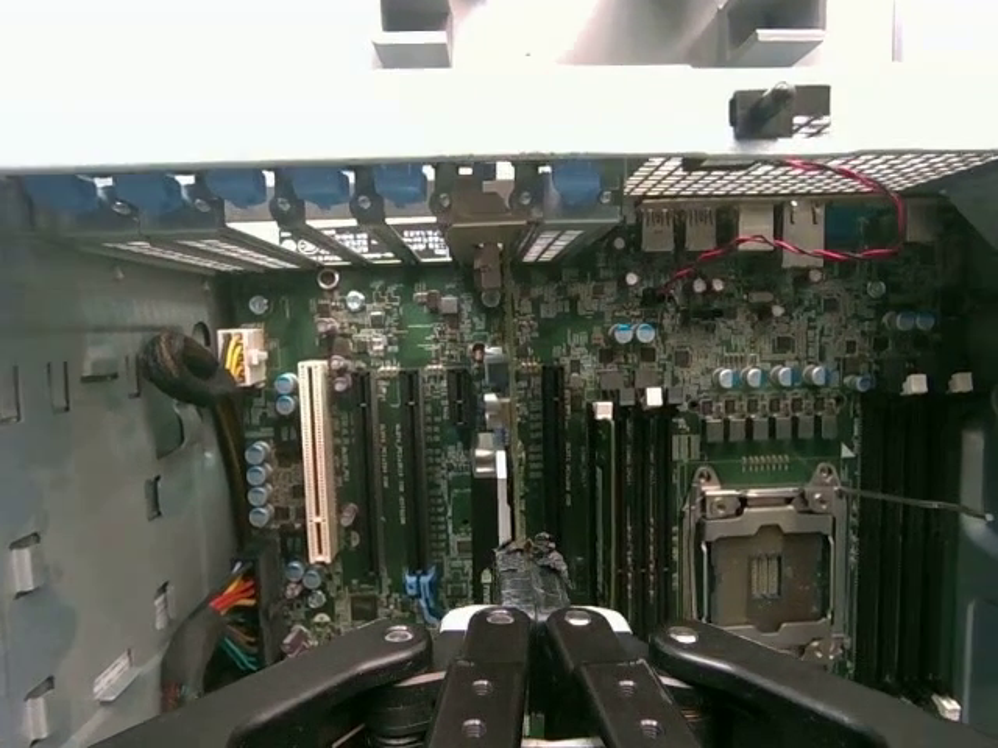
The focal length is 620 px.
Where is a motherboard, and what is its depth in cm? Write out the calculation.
Position in the image: (612, 412)
Edges: (245, 428), (860, 448)
Size in the image = √((860 − 245)² + (448 − 428)²) = 615 px
Physical size ≈ 27.5 cm
Depth = focal length × physical size ÷ size in the image = 620 × 27.5 ÷ 615 = 27.7 cm
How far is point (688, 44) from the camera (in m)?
0.276
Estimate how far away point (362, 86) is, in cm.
11.4
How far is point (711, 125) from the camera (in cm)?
11.6
